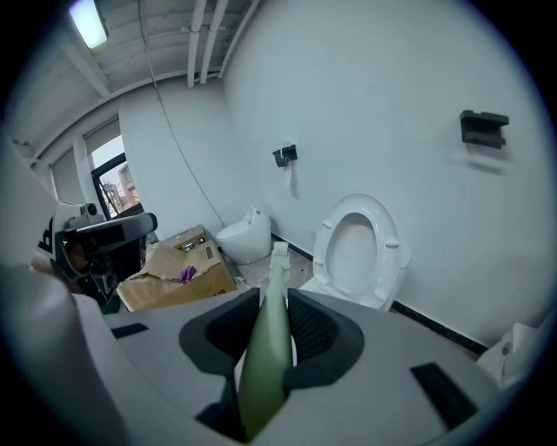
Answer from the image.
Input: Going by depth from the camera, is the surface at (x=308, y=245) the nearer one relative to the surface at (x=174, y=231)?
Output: Yes
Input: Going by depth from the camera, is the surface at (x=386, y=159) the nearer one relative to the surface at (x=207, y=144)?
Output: Yes
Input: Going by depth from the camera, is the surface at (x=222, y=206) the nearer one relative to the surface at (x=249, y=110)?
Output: No
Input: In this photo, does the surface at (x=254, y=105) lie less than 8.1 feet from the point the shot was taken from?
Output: Yes
